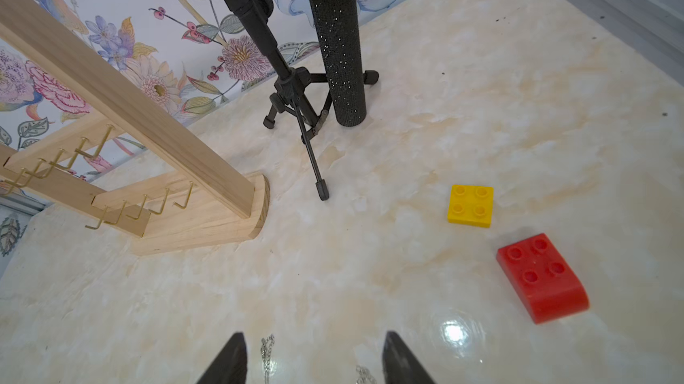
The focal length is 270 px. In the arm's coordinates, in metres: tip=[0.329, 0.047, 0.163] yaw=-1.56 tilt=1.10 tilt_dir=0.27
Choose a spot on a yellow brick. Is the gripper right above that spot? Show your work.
Yellow brick: pixel (471, 206)
Going straight down, the gripper lands at: (401, 371)
Gap right in the image: about 0.079 m
Gap up in the image: about 0.113 m
Image right, in the arm's axes = (cos(yaw), sin(yaw)) = (cos(-1.56), sin(-1.56)) = (0.011, -1.000)
Image up, in the arm's axes = (-sin(yaw), cos(yaw)) = (1.000, 0.011)
Move = gap right * image right + gap up * image up = 0.079 * (0.011, -1.000) + 0.113 * (1.000, 0.011) = (0.114, -0.078) m
Goal = tip + move = (0.329, 0.047) + (0.114, -0.078) = (0.443, -0.031) m
Length of the move = sqrt(0.114^2 + (-0.078)^2) = 0.138 m
Lined up (within 0.02 m)? 0.138 >= 0.02, so no
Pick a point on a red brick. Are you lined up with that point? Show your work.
Red brick: pixel (542, 277)
Going straight down, the gripper lands at: (401, 371)
Gap right in the image: about 0.106 m
Gap up in the image: about 0.050 m
Image right, in the arm's axes = (cos(yaw), sin(yaw)) = (cos(-1.56), sin(-1.56)) = (0.011, -1.000)
Image up, in the arm's axes = (-sin(yaw), cos(yaw)) = (1.000, 0.011)
Move = gap right * image right + gap up * image up = 0.106 * (0.011, -1.000) + 0.050 * (1.000, 0.011) = (0.051, -0.105) m
Goal = tip + move = (0.329, 0.047) + (0.051, -0.105) = (0.380, -0.058) m
Length of the move = sqrt(0.051^2 + (-0.105)^2) = 0.117 m
Lined up (within 0.02 m)? 0.117 >= 0.02, so no
